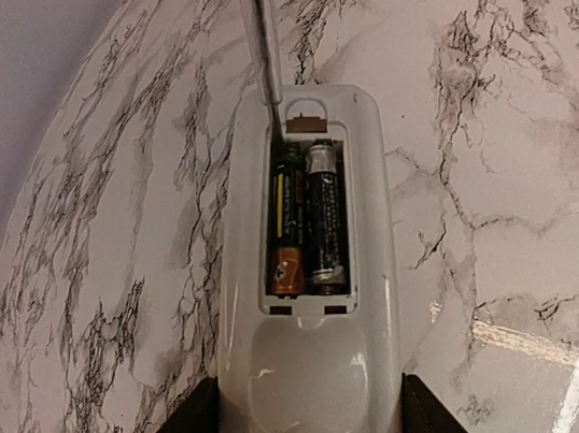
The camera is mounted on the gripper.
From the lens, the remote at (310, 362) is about 3.2 in away.
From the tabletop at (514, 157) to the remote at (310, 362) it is 6.4 in.
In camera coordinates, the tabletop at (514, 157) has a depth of 6.7 in.
